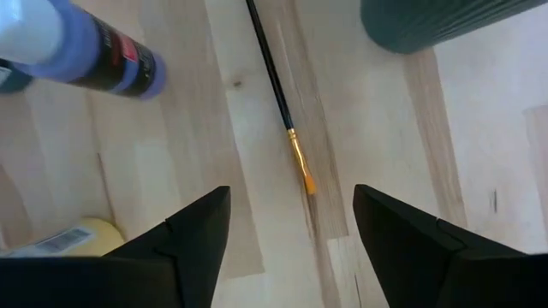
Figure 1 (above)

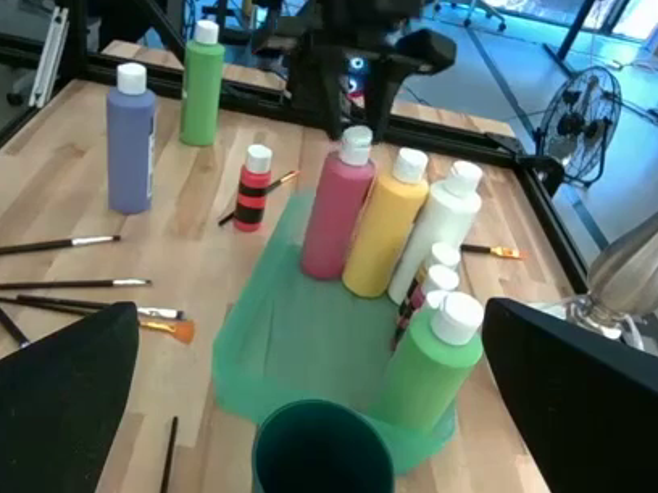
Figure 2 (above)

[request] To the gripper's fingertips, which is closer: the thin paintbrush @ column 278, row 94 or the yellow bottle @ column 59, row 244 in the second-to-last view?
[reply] the thin paintbrush
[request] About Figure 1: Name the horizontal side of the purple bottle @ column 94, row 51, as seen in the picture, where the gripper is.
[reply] right
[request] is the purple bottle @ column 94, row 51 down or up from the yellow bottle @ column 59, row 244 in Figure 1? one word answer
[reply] up
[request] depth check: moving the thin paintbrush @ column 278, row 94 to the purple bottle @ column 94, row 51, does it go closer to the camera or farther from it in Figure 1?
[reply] closer
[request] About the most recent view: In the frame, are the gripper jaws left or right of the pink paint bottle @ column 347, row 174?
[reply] left
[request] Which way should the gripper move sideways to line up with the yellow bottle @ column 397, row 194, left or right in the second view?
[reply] right
